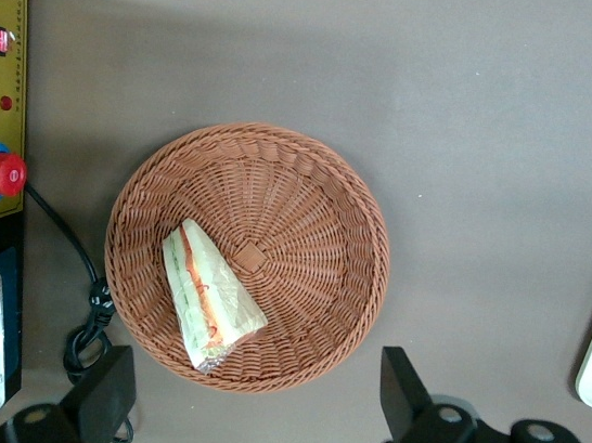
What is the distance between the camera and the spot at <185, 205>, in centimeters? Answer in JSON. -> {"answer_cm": 45.9}
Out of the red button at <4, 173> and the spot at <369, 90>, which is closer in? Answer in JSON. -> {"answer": "red button at <4, 173>"}
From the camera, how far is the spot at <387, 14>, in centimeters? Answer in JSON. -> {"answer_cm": 42.8}
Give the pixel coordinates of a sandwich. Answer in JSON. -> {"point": [209, 294]}
